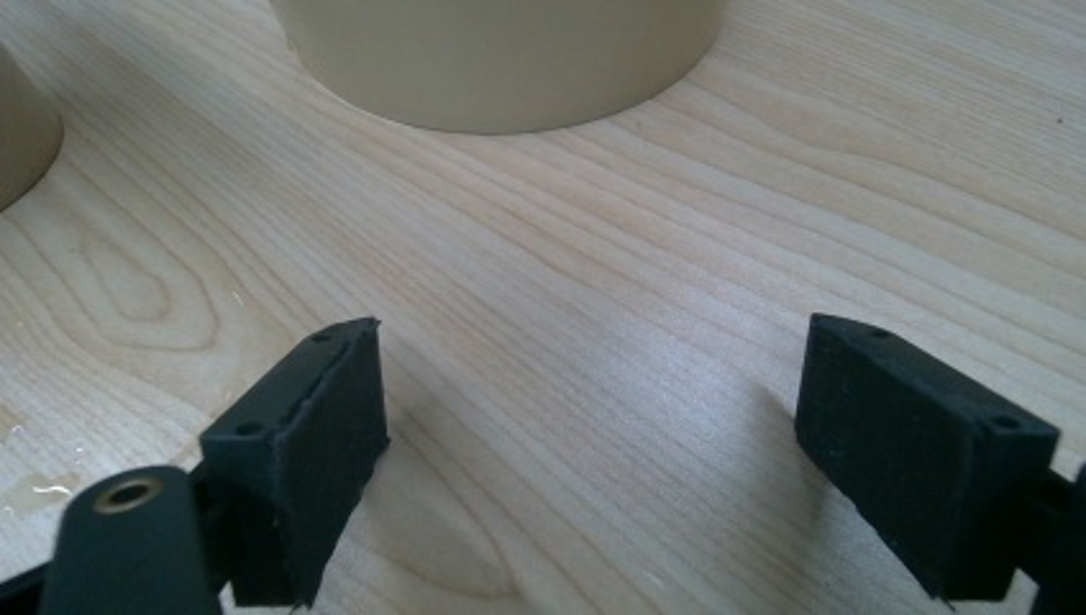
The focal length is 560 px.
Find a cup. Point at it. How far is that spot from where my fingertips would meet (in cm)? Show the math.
Where the fingertips would meet: at (585, 350), depth ≈ 11.2 cm
Cup: at (487, 67), depth ≈ 12.2 cm
Ahead = object depth − fingertip depth = 12.2 − 11.2 = 1.0 cm
Right of the fingertips ≈ -2.1 cm
Down from the fingertips ≈ -6.2 cm
Total distance = √(ahead² + right² + down²) = √(1.0² + (-2.1)² + (-6.2)²) = 6.6 cm
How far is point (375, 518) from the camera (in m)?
0.096
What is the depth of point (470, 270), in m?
0.120
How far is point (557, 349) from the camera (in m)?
0.111
